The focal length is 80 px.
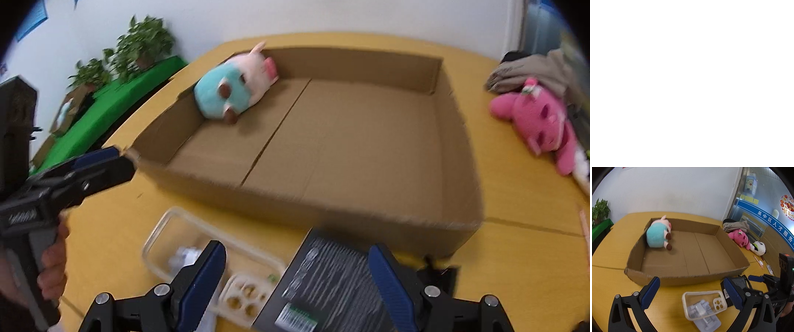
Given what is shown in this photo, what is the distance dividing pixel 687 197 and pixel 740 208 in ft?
2.433

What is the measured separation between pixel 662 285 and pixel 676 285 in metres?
0.042

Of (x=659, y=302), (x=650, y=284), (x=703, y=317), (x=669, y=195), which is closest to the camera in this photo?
(x=650, y=284)

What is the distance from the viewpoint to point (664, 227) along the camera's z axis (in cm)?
27.3

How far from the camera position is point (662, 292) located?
0.650 ft

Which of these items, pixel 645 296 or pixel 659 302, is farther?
pixel 659 302

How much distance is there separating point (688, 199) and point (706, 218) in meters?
0.331

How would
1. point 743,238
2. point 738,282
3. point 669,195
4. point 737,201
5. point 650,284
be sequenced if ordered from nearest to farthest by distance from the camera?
point 650,284 → point 738,282 → point 743,238 → point 669,195 → point 737,201

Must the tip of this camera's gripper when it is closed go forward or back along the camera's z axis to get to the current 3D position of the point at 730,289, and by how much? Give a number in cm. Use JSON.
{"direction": "back", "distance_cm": 4.6}

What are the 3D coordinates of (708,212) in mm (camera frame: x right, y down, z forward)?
(215, -553, 915)

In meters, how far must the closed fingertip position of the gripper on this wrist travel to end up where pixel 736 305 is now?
0.087

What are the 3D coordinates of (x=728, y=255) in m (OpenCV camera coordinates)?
(0.204, 0.002, 0.407)

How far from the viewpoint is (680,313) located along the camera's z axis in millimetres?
166

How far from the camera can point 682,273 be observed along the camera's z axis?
259mm

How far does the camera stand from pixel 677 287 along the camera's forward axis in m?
0.224

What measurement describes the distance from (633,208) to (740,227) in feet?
3.856

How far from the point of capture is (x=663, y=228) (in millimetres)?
267

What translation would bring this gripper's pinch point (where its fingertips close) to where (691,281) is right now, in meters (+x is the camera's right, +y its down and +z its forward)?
(0.000, 0.037, 0.072)

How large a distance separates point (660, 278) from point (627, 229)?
49.8cm

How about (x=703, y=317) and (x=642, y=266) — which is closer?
(x=703, y=317)

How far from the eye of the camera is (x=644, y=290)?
0.069 m

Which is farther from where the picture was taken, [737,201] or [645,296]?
[737,201]

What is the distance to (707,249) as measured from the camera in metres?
0.394

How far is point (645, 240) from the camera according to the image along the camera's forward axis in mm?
276

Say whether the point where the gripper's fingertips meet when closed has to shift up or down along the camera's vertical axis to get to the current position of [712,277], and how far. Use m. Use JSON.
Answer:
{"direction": "down", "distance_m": 0.029}

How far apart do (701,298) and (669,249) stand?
7.98 inches

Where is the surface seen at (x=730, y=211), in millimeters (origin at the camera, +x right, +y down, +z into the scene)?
(561, -628, 923)
